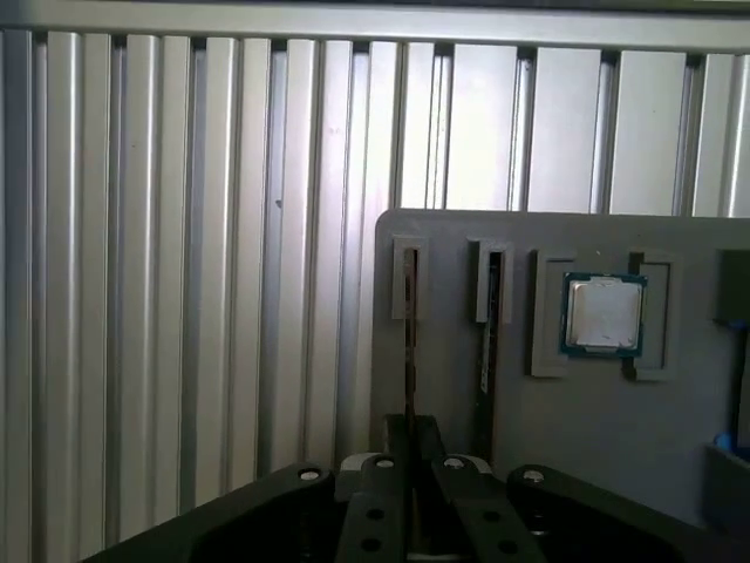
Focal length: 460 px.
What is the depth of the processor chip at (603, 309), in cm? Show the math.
Real size ≈ 3.6 cm
Edges: (601, 356), (605, 275)
Apparent size = sqrt((605 - 601)^2 + (356 - 275)^2) = 81 px
Depth = focal length * real size / apparent size = 460 * 3.6 / 81 = 20.4 cm
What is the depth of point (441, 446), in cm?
13.3
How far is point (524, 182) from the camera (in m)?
0.220
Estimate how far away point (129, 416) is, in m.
0.235
